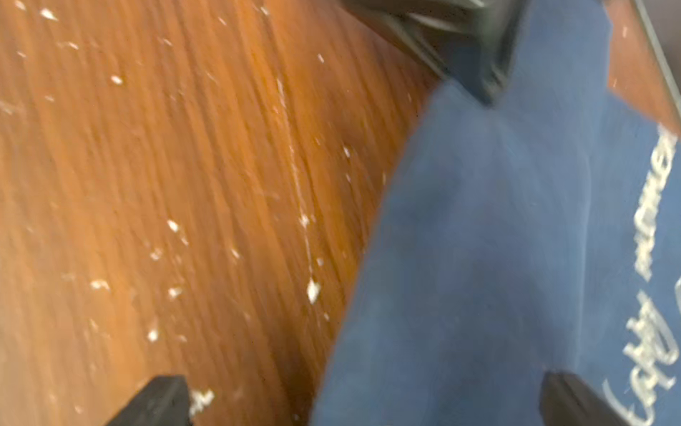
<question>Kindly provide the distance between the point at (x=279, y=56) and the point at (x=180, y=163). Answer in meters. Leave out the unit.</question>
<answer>0.063</answer>
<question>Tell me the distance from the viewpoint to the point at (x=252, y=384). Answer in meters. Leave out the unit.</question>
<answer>0.185</answer>
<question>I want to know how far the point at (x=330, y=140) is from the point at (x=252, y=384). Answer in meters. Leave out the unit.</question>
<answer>0.095</answer>
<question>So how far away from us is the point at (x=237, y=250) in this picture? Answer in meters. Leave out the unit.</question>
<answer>0.188</answer>
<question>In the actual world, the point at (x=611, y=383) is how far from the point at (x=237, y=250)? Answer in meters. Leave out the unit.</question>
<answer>0.189</answer>
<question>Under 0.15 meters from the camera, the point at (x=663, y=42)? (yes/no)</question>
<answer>no</answer>
